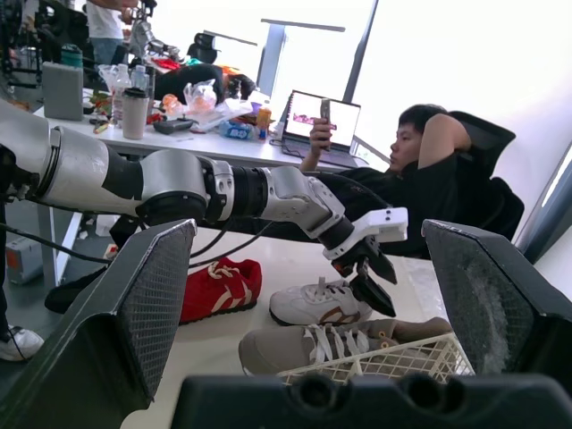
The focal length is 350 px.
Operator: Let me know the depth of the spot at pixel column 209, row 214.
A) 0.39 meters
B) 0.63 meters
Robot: A
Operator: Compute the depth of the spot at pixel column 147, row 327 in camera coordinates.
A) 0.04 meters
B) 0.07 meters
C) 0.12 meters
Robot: B
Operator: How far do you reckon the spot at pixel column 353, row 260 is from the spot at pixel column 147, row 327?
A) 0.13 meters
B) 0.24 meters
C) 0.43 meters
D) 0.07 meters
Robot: C
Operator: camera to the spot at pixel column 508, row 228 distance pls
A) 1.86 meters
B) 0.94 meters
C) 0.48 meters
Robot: B
